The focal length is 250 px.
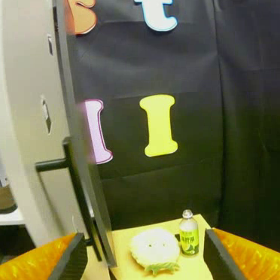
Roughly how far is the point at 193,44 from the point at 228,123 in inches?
17.45

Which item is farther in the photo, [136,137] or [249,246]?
[136,137]

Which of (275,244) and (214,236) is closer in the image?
(214,236)

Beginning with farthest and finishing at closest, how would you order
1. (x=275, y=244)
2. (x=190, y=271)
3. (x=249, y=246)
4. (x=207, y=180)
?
(x=207, y=180), (x=275, y=244), (x=190, y=271), (x=249, y=246)

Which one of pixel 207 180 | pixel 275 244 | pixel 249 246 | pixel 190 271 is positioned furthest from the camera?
pixel 207 180

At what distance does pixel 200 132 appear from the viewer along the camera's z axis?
111.5 centimetres

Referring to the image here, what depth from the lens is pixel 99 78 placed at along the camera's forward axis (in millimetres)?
983

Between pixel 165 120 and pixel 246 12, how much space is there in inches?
25.20

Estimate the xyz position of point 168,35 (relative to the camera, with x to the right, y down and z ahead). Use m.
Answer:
(0.123, -0.527, 0.988)

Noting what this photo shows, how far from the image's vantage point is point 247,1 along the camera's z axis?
76.4 centimetres

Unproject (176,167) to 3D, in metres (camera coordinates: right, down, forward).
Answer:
(0.170, 0.148, 1.136)

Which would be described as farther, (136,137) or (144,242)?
(136,137)

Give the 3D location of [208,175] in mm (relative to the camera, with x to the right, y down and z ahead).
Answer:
(335, 204, 1176)

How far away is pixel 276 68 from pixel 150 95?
20.98 inches

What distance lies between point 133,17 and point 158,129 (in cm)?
58.4

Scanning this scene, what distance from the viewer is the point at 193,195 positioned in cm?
119.0

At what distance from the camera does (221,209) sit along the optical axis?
124.0cm

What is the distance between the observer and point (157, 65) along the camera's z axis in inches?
39.84

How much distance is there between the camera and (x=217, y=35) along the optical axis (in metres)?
1.010

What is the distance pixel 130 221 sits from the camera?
1.155 meters

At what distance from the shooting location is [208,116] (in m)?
1.103

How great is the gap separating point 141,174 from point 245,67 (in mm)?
703

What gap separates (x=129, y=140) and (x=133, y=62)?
38.1cm
